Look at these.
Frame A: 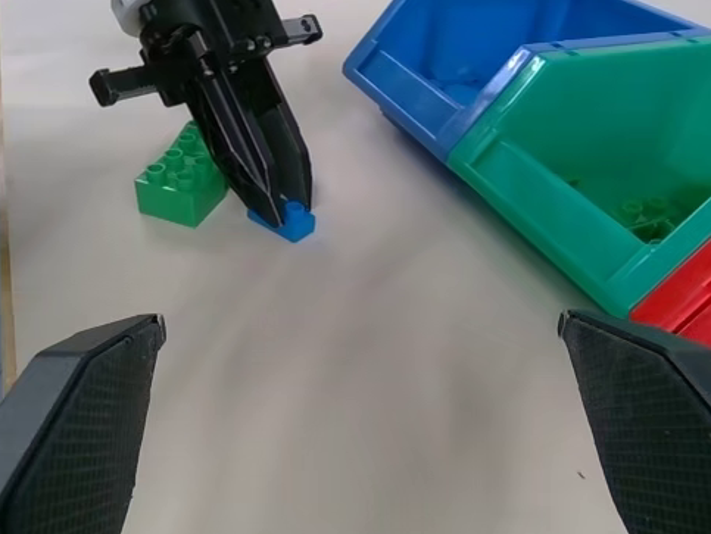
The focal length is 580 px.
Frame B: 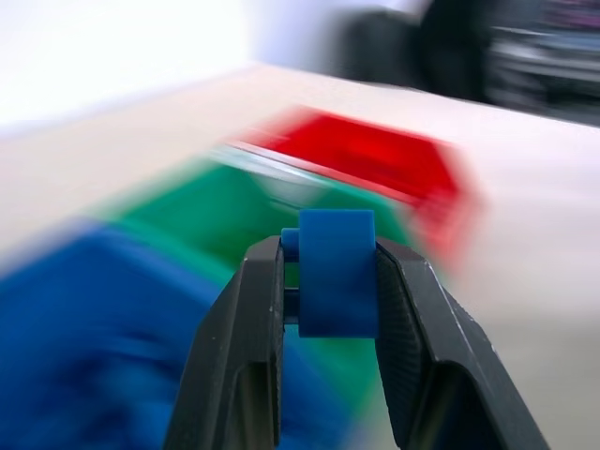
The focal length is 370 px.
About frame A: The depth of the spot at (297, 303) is 23.7 cm.
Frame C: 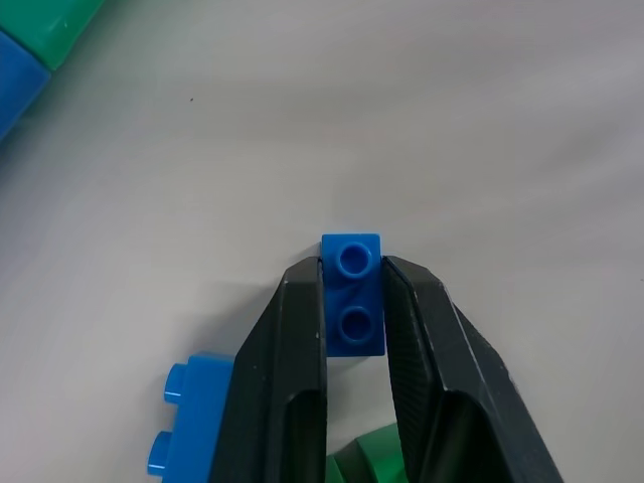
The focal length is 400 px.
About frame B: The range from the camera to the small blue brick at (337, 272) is 8.6 cm.
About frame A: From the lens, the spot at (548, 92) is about 27.4 cm away.
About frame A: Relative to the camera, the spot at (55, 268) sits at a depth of 23.6 cm.
